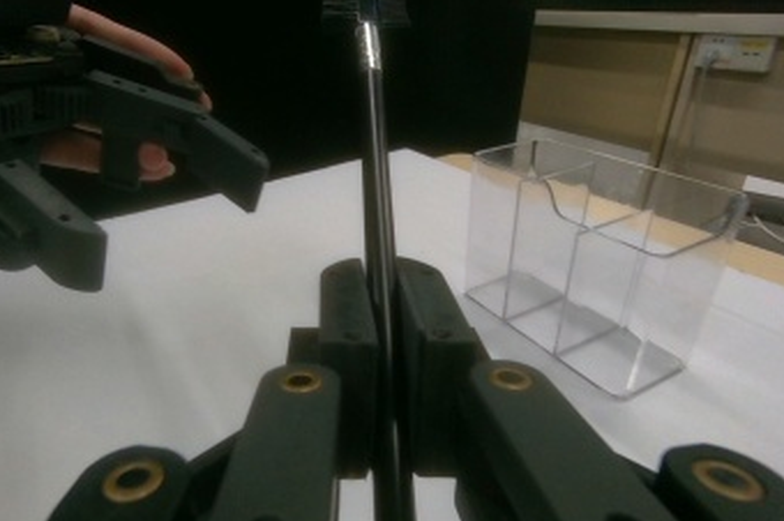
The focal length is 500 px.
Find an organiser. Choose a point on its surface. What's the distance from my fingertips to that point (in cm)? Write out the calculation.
Where the fingertips would meet: pixel (371, 296), depth ≈ 11.2 cm
Organiser: pixel (591, 293), depth ≈ 25.3 cm
Forward = object depth - fingertip depth = 25.3 - 11.2 = 14.1 cm
Right of the fingertips ≈ 12.3 cm
Down from the fingertips ≈ 0.7 cm
Straight-line distance = √(forward² + right² + down²) = √(14.1² + 12.3² + 0.7²) = 18.7 cm
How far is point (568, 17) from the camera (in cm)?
159.2
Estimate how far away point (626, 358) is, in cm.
24.7
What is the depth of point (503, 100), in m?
1.29
